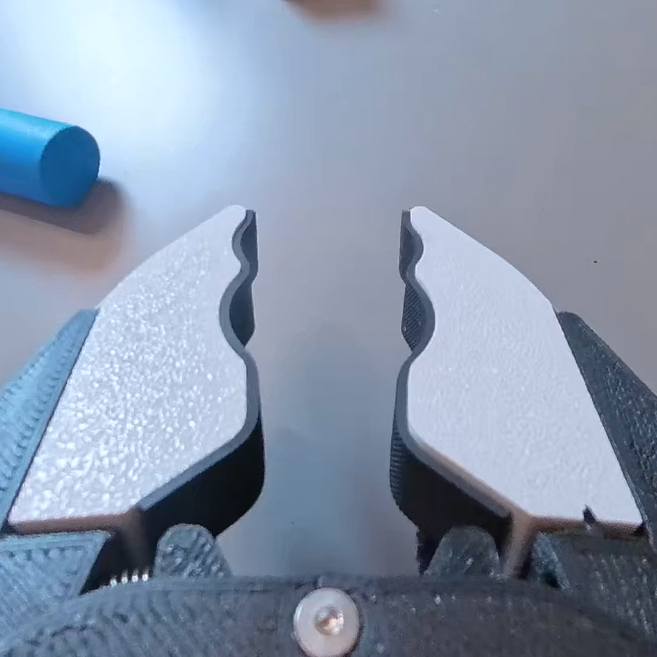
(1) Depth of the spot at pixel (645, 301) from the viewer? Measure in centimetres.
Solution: 16.5 cm
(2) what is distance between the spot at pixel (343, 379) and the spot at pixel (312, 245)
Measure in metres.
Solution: 0.047 m
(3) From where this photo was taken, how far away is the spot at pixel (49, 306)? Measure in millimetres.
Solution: 186 mm
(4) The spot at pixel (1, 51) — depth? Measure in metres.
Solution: 0.233 m
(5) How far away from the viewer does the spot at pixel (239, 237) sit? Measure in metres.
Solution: 0.112 m
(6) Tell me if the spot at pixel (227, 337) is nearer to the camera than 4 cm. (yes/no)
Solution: no
